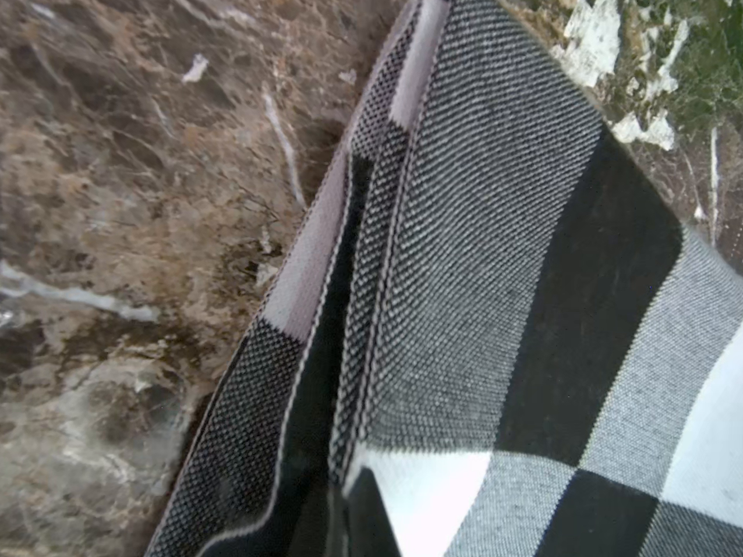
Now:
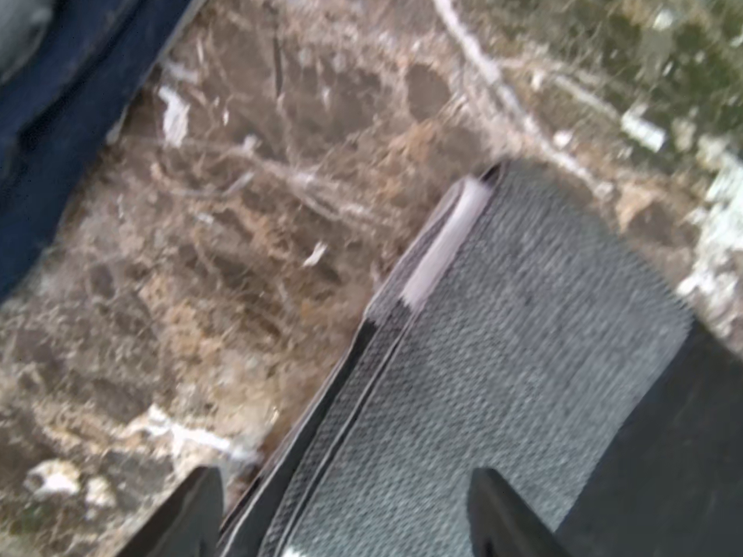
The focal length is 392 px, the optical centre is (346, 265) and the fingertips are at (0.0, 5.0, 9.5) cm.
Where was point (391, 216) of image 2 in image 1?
[279, 28]
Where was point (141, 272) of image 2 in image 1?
out of view
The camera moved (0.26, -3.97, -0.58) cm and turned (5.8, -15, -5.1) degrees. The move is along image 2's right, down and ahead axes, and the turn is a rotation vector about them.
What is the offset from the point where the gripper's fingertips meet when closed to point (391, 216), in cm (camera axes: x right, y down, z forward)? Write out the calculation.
Match in image 1: (279, 28)
Lens distortion: small
Corrected for the turn = (279, 28) rotated by (-5.8, 15, 5.1) degrees = (402, 80)
Shift in y = 80 - 216 = -136 px
Pixels from centre = 80 - 265 = -185 px
Depth = (focal length * move down - pixels from centre * move ahead) / shift = (392 * (-3.97) - (-185) * (-0.58)) / (-136) = (-1556.24 - 107.3) / (-136) = -1663.54 / (-136) = 12.2 cm
Right of the camera = (x - centre x) * depth / focal length = (391 - 346) * 12.2 / 392 = 1.4 cm
Down from the camera = (y - centre y) * depth / focal length = (216 - 265) * 12.2 / 392 = -1.5 cm
From the fingertips = (right, down, depth) - fingertips = (1.4, -1.5, 12.2) - (0.0, 5.0, 9.5) = (1.4, -6.5, 2.7) cm
If I closed now, would that point be between the fingertips? no
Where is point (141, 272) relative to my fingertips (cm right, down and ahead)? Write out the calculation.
Match in image 1: out of view, so can't triangulate
Depth ≈ 12.4 cm
Right of the camera = (x - centre x) * depth / focal length = (141 - 346) * 12.4 / 392 = -6.5 cm
Down from the camera = (y - centre y) * depth / focal length = (272 - 265) * 12.4 / 392 = 0.2 cm
From the fingertips = (right, down, depth) - fingertips = (-6.5, 0.2, 12.4) - (0.0, 5.0, 9.5) = (-6.5, -4.8, 2.9) cm
If I closed now, would that point be between the fingertips? no
